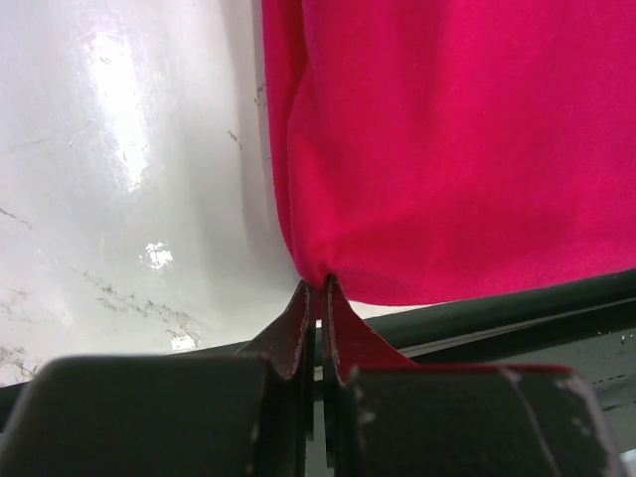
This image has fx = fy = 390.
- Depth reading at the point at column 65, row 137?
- 111 mm
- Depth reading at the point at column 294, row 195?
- 129 mm
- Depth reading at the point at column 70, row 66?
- 104 mm
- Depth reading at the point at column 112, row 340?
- 140 mm
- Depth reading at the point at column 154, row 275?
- 134 mm
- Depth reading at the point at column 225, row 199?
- 130 mm
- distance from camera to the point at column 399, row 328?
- 178 mm
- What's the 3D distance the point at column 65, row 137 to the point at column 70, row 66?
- 20 mm
